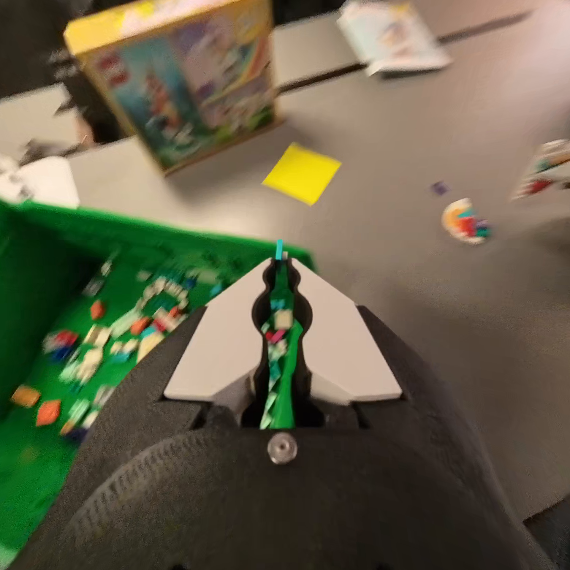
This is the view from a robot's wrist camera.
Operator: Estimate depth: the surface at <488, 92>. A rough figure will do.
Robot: Roughly 38 centimeters from the viewpoint.
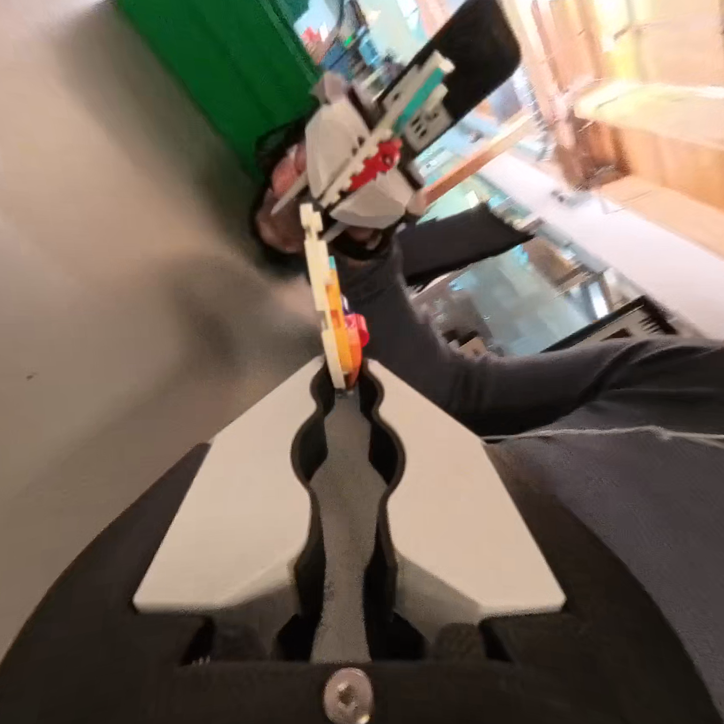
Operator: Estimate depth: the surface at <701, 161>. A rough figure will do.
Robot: Roughly 451 centimeters from the viewpoint.
